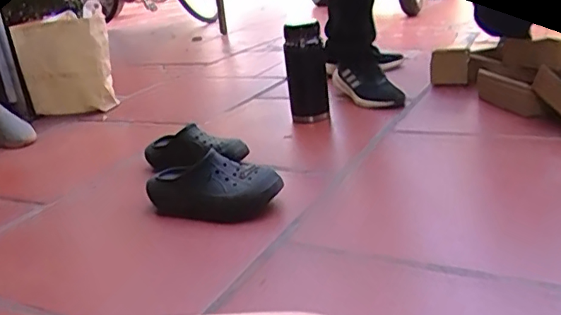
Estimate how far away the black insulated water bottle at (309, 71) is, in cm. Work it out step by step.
Edge pixels: (300, 22), (312, 122)
Physical span: about 24.4 cm
Span in the image = sqrt((312 - 300)^2 + (122 - 22)^2) = 101 px
Focal length: about 530 px
Depth = focal length * physical span / span in the image = 530 * 24.4 / 101 = 128.0 cm
